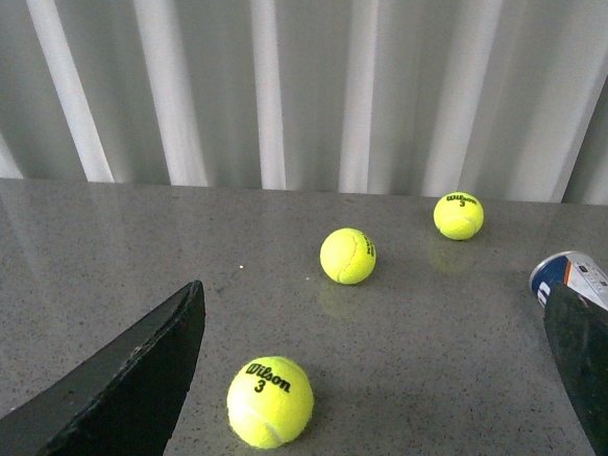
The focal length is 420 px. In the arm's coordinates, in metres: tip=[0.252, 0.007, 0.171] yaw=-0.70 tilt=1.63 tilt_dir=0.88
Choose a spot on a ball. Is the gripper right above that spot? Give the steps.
Ball: at (269, 401)
Where the gripper would land: below the image
Offset right in the image ≈ -0.051 m
Offset up in the image ≈ 0.134 m
Image right, in the arm's axes = (cos(yaw), sin(yaw)) = (cos(-0.70), sin(-0.70)) = (0.765, -0.644)
Image up, in the arm's axes = (-sin(yaw), cos(yaw)) = (0.644, 0.765)
Move = offset right · image right + offset up · image up = -0.051 · (0.765, -0.644) + 0.134 · (0.644, 0.765) = (0.047, 0.135) m
New position = tip + move = (0.252, 0.007) + (0.047, 0.135) = (0.299, 0.142) m
Distance to move = √(0.047² + 0.135²) = 0.143 m
Lined up (within 0.02 m)? 0.143 ≥ 0.02, so no
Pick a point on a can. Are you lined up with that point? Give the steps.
Can: at (584, 282)
Where the gripper would land: below the image
Offset right in the image ≈ 0.234 m
Offset up in the image ≈ 0.239 m
Image right, in the arm's axes = (cos(yaw), sin(yaw)) = (cos(-0.70), sin(-0.70)) = (0.765, -0.644)
Image up, in the arm's axes = (-sin(yaw), cos(yaw)) = (0.644, 0.765)
Move = offset right · image right + offset up · image up = 0.234 · (0.765, -0.644) + 0.239 · (0.644, 0.765) = (0.333, 0.032) m
New position = tip + move = (0.252, 0.007) + (0.333, 0.032) = (0.585, 0.039) m
Distance to move = √(0.333² + 0.032²) = 0.335 m
Lined up (within 0.02 m)? 0.335 ≥ 0.02, so no
